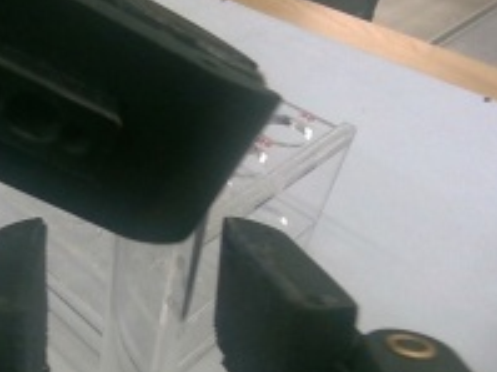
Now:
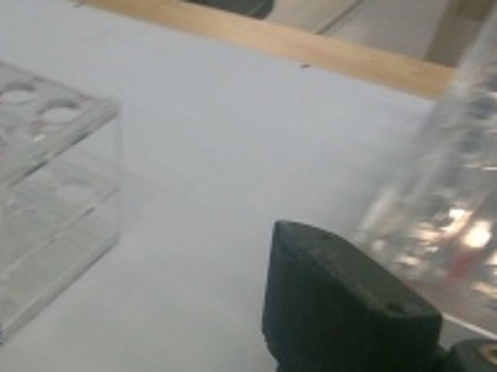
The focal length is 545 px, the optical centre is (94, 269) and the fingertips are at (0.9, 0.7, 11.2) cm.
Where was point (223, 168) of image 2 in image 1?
[405, 209]
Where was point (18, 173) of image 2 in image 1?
[250, 203]
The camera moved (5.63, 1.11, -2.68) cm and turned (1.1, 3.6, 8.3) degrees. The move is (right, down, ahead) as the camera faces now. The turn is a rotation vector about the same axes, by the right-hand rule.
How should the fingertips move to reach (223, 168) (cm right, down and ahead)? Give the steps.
Match in image 1: (405, 209)
Lens distortion: small
With the camera's turn undone = (405, 209) rotated by (-1.1, -3.6, -8.3) degrees = (350, 181)
Shift in x = 350 - 223 = 127 px
Pixels from centre = 350 - 94 = 256 px
Depth = (focal length * move right - pixels from centre * move ahead) / shift = (545 * 5.63 - 256 * (-2.68)) / 127 = (3068.35 - (-686.08)) / 127 = 3754.43 / 127 = 29.6 cm
Right of the camera = (x - centre x) * depth / focal length = (223 - 94) * 29.6 / 545 = 7.0 cm
Down from the camera = (y - centre y) * depth / focal length = (168 - 269) * 29.6 / 545 = -5.5 cm
Offset = (right, down, depth) - fingertips = (7.0, -5.5, 29.6) - (0.9, 0.7, 11.2) = (6.1, -6.2, 18.4) cm
Between the fingers? no
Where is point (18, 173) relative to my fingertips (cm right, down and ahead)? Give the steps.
Match in image 1: (250, 203)
Lens distortion: small
With the camera's turn undone = (250, 203) rotated by (-1.1, -3.6, -8.3) degrees = (203, 196)
Shift in x = 203 - 18 = 185 px
Pixels from centre = 203 - 94 = 109 px
Depth = (focal length * move right - pixels from centre * move ahead) / shift = (545 * 5.63 - 109 * (-2.68)) / 185 = (3068.35 - (-292.12)) / 185 = 3360.47 / 185 = 18.2 cm
Right of the camera = (x - centre x) * depth / focal length = (18 - 94) * 18.2 / 545 = -2.5 cm
Down from the camera = (y - centre y) * depth / focal length = (173 - 269) * 18.2 / 545 = -3.2 cm
Offset = (right, down, depth) - fingertips = (-2.5, -3.2, 18.2) - (0.9, 0.7, 11.2) = (-3.4, -3.9, 7.0) cm
Between the fingers? no
